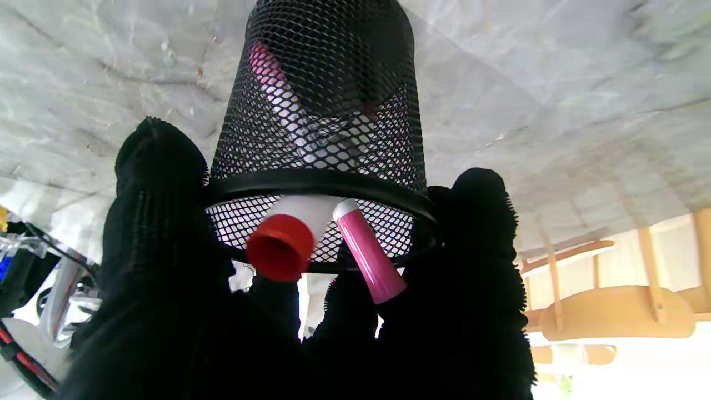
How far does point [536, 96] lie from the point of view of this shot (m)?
~0.172 m.
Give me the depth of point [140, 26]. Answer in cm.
~13.9 cm.
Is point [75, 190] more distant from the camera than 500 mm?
No.
